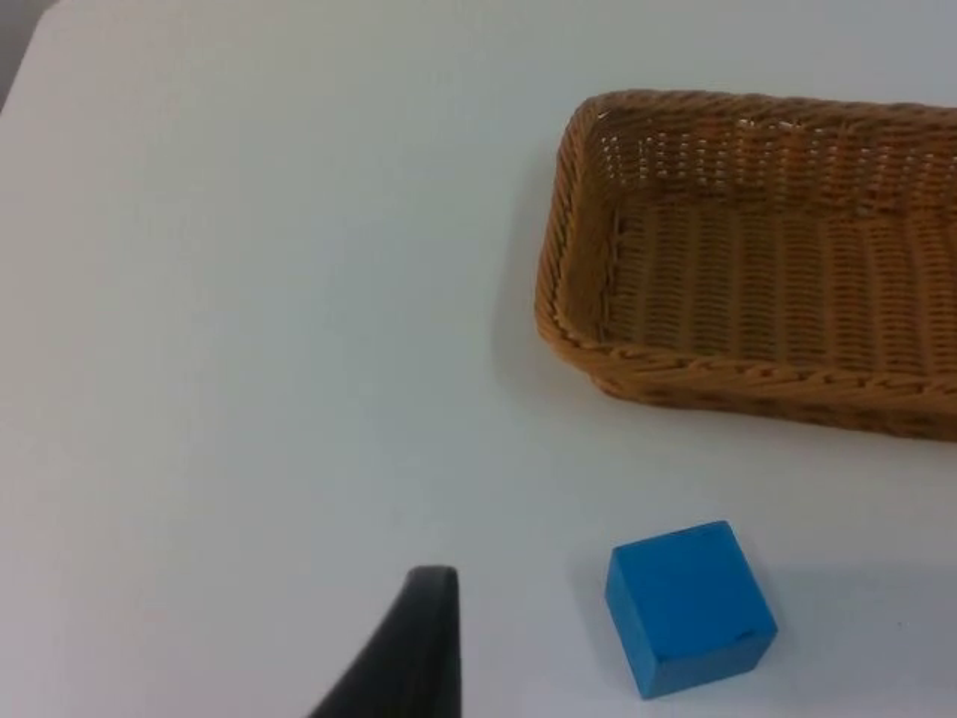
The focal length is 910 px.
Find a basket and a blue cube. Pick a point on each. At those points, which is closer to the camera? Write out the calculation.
Basket: at (576, 320), depth ≈ 44.1 cm
Blue cube: at (688, 606), depth ≈ 35.8 cm
Compare the depths: 35.8 < 44.1
Answer: blue cube
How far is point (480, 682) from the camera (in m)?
0.391
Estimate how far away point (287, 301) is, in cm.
51.9
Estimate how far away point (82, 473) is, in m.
0.457
